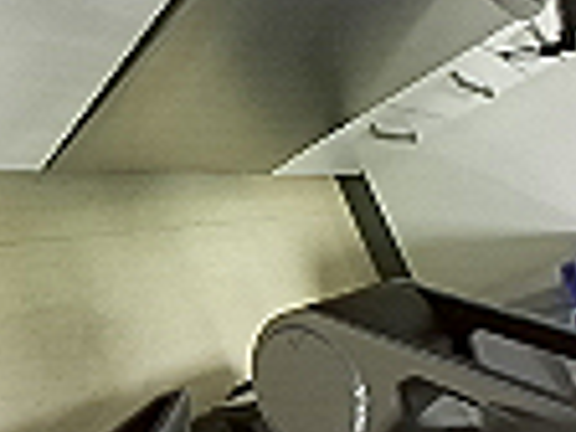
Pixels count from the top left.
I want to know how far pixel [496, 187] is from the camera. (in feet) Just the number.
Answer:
4.6
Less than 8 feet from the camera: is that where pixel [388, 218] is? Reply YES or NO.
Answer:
YES.
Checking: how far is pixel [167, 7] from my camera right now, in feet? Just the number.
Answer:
1.8
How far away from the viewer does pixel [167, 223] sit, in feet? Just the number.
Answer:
3.6
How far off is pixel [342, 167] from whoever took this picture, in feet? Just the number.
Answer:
5.0
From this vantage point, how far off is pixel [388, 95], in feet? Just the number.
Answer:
3.4
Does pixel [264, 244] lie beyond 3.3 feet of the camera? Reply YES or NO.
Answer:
YES.
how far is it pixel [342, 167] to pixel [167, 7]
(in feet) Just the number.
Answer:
3.3
